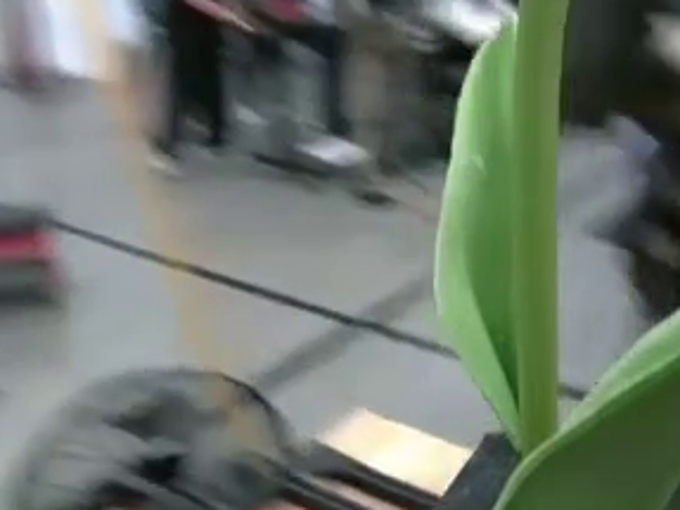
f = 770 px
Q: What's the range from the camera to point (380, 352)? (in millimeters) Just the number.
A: 2911
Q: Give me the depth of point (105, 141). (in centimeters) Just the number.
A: 559.7
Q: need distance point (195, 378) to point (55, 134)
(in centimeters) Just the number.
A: 445.0
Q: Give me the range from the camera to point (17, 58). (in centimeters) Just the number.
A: 600.1
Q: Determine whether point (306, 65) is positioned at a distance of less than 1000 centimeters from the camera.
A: Yes
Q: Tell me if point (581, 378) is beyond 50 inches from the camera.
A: Yes
